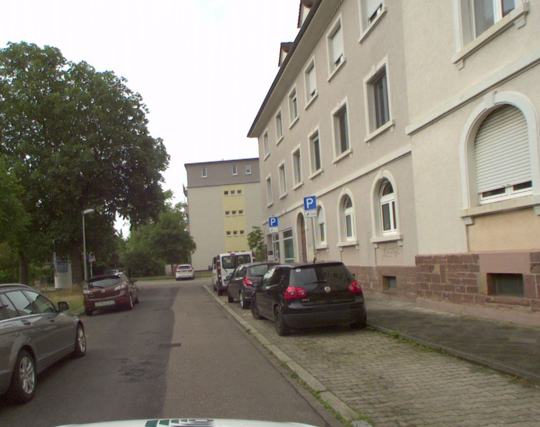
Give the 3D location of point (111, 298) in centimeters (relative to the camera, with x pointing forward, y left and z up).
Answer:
(1376, 559, -292)

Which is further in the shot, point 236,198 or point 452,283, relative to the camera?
point 236,198

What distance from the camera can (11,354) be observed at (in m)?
4.07

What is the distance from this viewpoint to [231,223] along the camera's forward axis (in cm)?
5804

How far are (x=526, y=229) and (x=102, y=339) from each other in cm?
809

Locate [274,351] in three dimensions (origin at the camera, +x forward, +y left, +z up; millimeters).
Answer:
(7138, -21, -2330)

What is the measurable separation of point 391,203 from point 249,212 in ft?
151

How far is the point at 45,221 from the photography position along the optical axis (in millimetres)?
22206

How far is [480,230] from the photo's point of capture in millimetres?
9018

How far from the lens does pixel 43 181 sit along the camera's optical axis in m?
20.3

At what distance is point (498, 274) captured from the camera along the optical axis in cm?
879

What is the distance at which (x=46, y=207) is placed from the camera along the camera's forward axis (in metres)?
22.9

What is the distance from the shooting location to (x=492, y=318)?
8.53 metres

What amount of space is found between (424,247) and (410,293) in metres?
1.73

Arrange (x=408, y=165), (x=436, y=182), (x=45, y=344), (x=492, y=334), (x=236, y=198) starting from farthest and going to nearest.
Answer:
(x=236, y=198), (x=408, y=165), (x=436, y=182), (x=492, y=334), (x=45, y=344)

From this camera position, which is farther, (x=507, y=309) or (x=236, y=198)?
(x=236, y=198)

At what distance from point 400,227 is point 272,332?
16.3 ft

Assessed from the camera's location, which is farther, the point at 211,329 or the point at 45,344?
the point at 211,329

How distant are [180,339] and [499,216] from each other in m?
6.19

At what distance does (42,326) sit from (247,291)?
8.68 metres

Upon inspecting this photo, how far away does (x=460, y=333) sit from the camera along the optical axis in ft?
24.5

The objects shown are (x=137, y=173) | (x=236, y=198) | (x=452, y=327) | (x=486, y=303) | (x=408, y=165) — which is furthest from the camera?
(x=236, y=198)

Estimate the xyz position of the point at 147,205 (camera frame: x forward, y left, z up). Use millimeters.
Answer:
(24501, 7504, 521)
